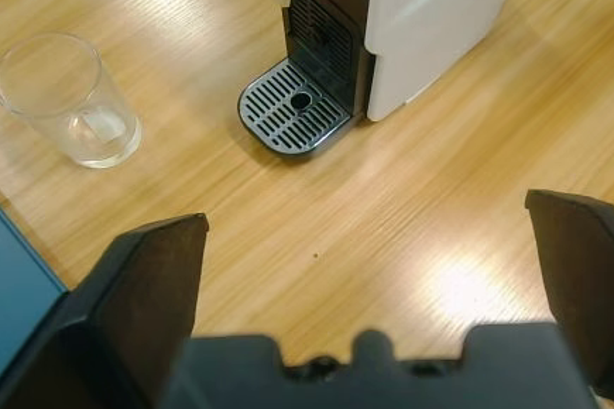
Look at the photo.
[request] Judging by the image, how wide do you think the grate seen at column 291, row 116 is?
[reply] The grate seen at column 291, row 116 is approximately 0.084 metres in width.
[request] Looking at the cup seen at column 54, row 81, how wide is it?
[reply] A gripper closing on the cup seen at column 54, row 81 needs an opening of about 0.074 metres.
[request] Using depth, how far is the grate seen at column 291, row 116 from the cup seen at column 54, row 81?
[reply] As the crow flies, the grate seen at column 291, row 116 to the cup seen at column 54, row 81 is 0.188 metres.
